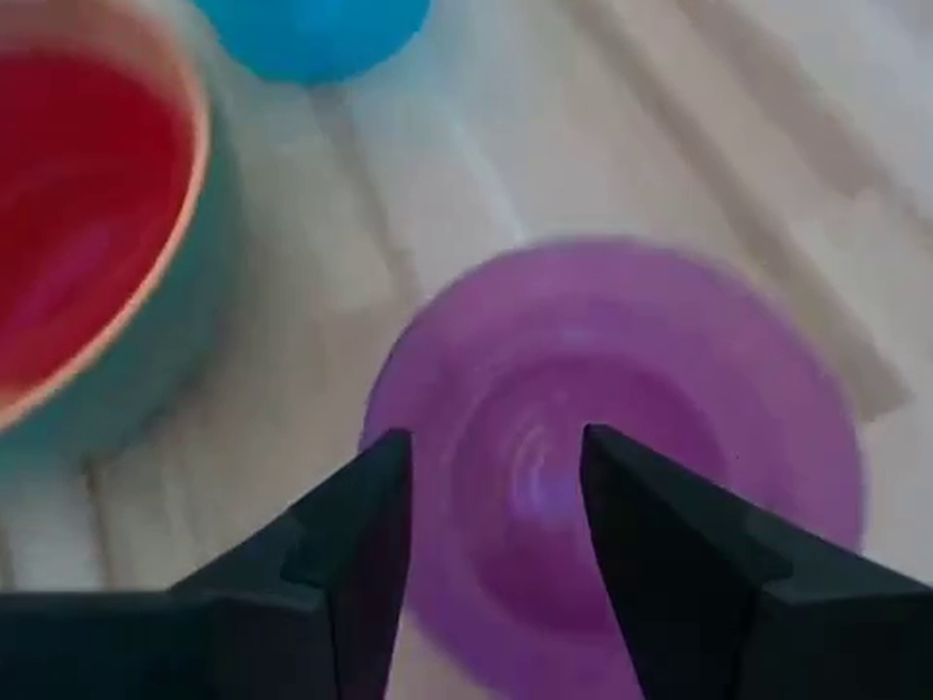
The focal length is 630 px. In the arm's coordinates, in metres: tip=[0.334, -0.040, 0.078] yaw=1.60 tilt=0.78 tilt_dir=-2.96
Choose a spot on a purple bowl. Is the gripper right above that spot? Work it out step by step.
Purple bowl: pixel (591, 331)
Where the gripper would land: (529, 529)
Offset right in the image ~ 0.024 m
Offset up in the image ~ 0.062 m
Image right, in the arm's axes = (cos(yaw), sin(yaw)) = (cos(1.60), sin(1.60)) = (-0.029, 1.000)
Image up, in the arm's axes = (-sin(yaw), cos(yaw)) = (-1.000, -0.029)
Move = offset right * image right + offset up * image up = 0.024 * (-0.029, 1.000) + 0.062 * (-1.000, -0.029) = (-0.063, 0.022) m
Goal = tip + move = (0.334, -0.040) + (-0.063, 0.022) = (0.271, -0.018) m
Length of the move = sqrt((-0.063)**2 + 0.022**2) = 0.067 m
Lined up (within 0.02 m)? 0.067 >= 0.02, so no
